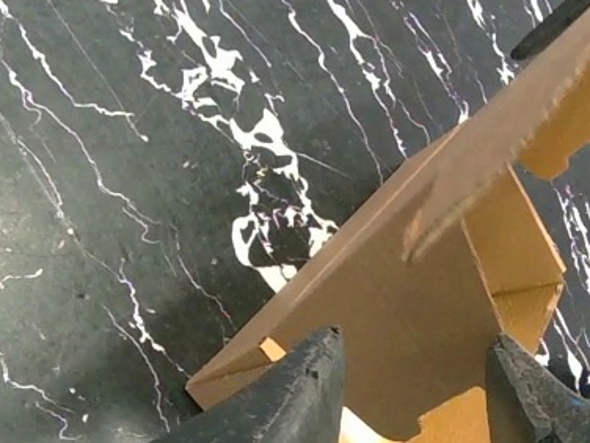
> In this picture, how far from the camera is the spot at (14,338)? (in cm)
21.4cm
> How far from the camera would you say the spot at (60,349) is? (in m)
0.221m
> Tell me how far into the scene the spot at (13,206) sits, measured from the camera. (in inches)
8.9in
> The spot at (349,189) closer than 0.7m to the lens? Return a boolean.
True
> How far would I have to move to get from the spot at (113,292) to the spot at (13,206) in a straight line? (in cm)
4.0cm
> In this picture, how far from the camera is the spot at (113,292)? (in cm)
23.7cm
